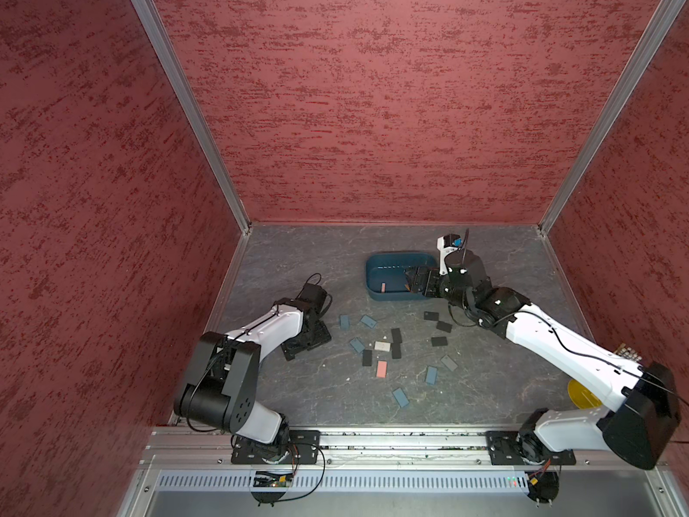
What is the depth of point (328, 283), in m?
1.065
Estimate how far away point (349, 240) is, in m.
1.187
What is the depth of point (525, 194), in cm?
115.4
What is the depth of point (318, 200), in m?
1.173
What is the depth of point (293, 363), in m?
0.889
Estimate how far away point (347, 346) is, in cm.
92.5
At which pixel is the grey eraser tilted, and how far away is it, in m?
(445, 360), 0.891 m
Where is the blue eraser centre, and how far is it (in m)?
(357, 345), 0.917 m
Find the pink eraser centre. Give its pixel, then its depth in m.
(382, 365), 0.881 m
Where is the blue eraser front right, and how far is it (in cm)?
(432, 372), 86.6 cm
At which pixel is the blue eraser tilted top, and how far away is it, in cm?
(367, 320), 96.9 cm
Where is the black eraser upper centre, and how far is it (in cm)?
(396, 332), 94.8 cm
